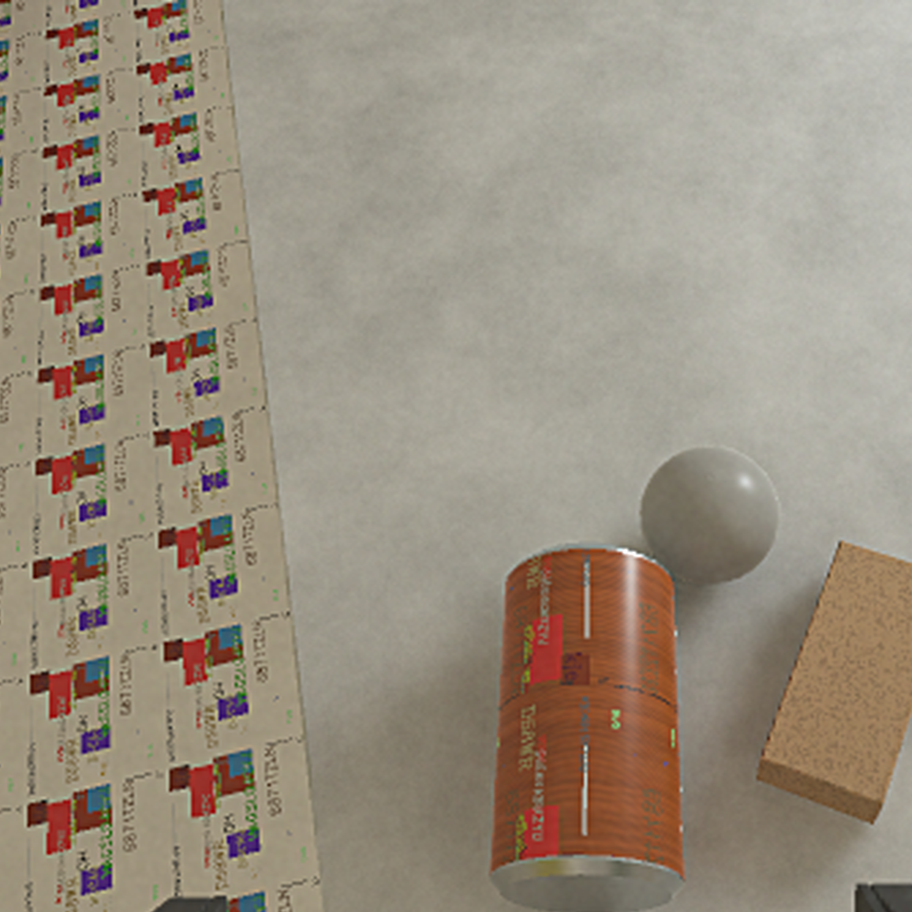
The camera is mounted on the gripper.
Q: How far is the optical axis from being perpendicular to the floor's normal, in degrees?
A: 54
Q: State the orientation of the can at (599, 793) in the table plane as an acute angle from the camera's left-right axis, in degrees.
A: 86
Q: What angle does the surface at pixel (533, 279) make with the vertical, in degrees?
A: 90
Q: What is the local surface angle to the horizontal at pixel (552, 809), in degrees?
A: 16
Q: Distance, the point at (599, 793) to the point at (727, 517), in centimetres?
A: 12.3
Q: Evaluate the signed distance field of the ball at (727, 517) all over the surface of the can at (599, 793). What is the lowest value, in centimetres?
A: 0.8
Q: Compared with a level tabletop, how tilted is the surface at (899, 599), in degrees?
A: 0
